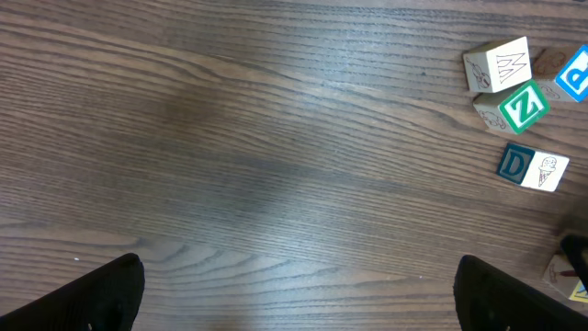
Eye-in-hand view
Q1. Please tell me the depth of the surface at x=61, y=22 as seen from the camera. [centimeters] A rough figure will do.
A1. 21

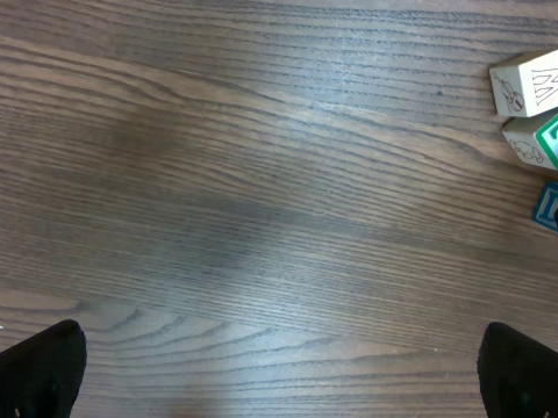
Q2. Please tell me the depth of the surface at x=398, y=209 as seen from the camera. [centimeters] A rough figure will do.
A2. 26

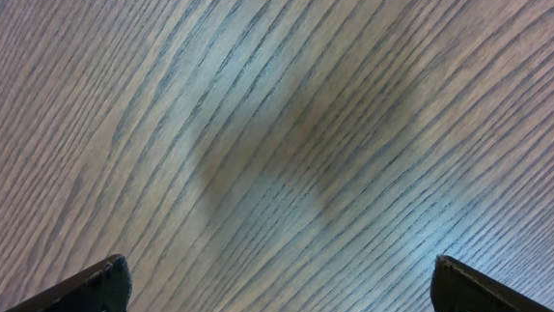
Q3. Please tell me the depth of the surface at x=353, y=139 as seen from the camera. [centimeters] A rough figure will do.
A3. 15

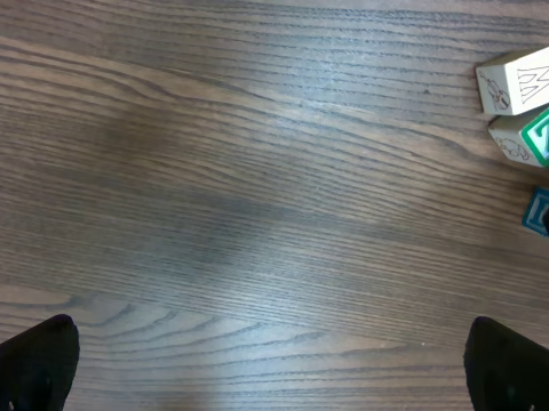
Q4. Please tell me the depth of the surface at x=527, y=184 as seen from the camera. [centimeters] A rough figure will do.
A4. 26

